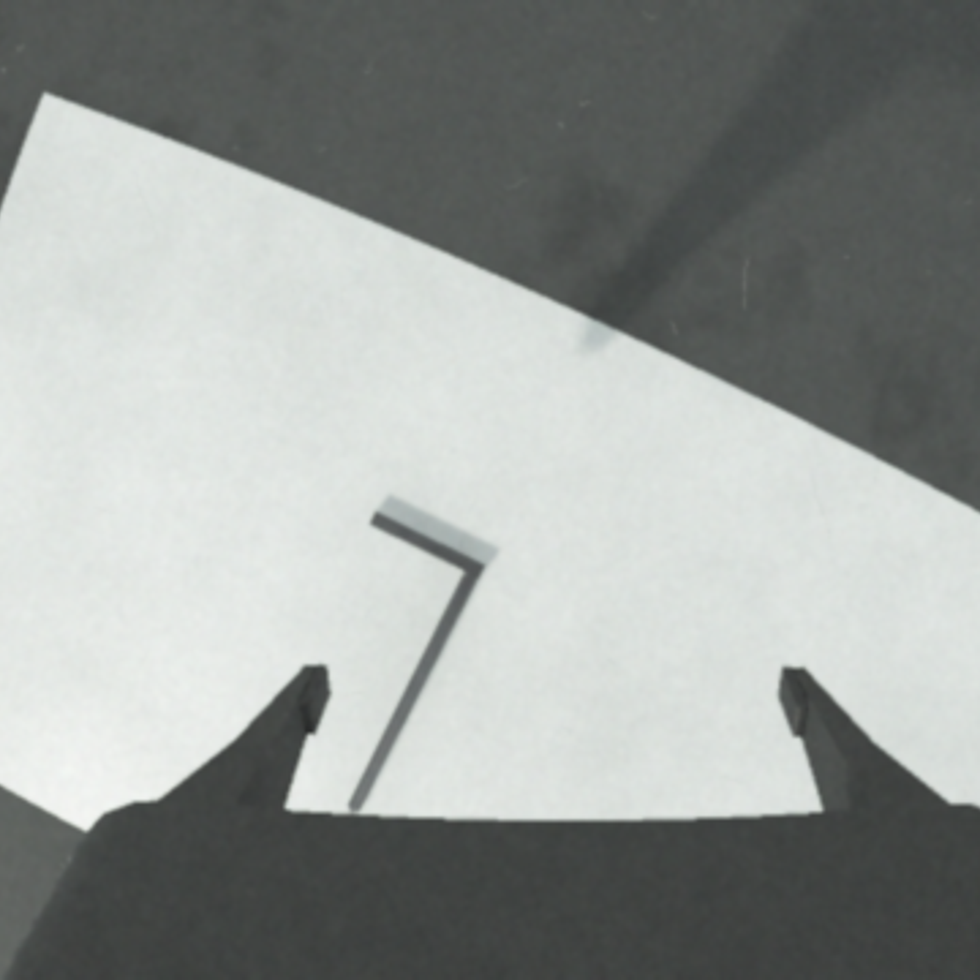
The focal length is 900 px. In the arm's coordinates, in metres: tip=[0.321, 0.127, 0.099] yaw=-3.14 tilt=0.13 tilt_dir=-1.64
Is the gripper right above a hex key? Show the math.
Hex key: pixel (431, 649)
Spot straight below the gripper: (552, 598)
Error right in the picture ~ -0.031 m
Error up in the picture ~ -0.013 m
Picture right, in the arm's axes = (cos(yaw), sin(yaw)) = (cos(-3.14), sin(-3.14)) = (-1.000, -0.002)
Picture up, in the arm's axes = (-sin(yaw), cos(yaw)) = (0.002, -1.000)
Move = error right * picture right + error up * picture up = -0.031 * (-1.000, -0.002) + (-0.013) * (0.002, -1.000) = (0.031, 0.013) m
Goal = tip + move = (0.321, 0.127) + (0.031, 0.013) = (0.352, 0.140) m
Distance to move = sqrt(0.031**2 + 0.013**2) = 0.034 m
Lined up (within 0.02 m)? 0.034 >= 0.02, so no
